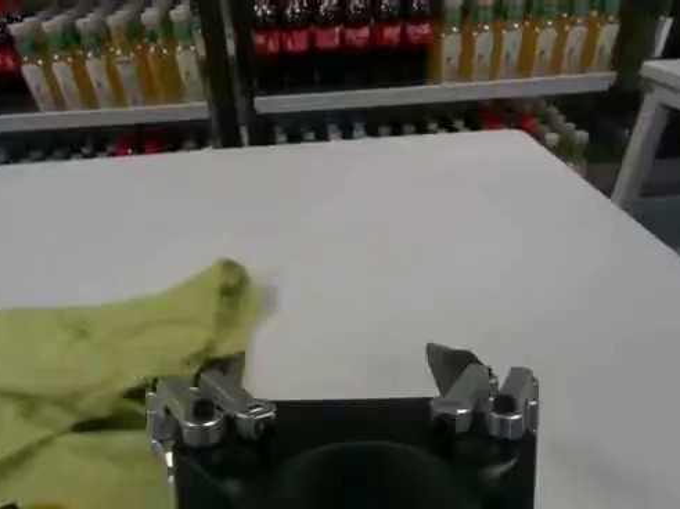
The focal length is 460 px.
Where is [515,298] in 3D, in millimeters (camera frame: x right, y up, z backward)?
(140, -35, -369)

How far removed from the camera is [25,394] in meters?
0.294

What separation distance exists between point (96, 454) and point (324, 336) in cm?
16.2

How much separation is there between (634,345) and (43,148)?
58.38 inches

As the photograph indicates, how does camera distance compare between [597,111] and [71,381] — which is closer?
[71,381]

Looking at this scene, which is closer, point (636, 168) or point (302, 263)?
point (302, 263)

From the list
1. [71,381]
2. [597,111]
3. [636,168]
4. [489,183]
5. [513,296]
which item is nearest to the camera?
[71,381]

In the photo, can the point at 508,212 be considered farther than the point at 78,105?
No

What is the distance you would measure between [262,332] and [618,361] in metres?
0.249

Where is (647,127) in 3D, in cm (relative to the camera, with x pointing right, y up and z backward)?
(66.2, 27.3, -100.3)

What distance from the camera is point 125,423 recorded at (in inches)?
10.93

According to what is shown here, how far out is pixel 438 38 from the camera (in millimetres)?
1078

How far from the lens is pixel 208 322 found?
350 mm

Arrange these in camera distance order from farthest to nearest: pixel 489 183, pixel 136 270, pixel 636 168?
pixel 636 168
pixel 489 183
pixel 136 270

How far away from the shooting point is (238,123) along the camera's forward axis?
3.440ft

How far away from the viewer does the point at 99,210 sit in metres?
0.515

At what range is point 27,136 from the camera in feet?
4.230

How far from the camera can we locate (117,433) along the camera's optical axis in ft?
0.888

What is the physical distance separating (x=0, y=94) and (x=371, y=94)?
0.897 m

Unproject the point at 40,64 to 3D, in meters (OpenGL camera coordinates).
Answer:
(-0.697, 0.442, -1.047)

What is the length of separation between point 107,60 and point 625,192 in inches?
48.96

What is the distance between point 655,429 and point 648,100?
97.1 cm

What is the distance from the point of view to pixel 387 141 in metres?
0.660
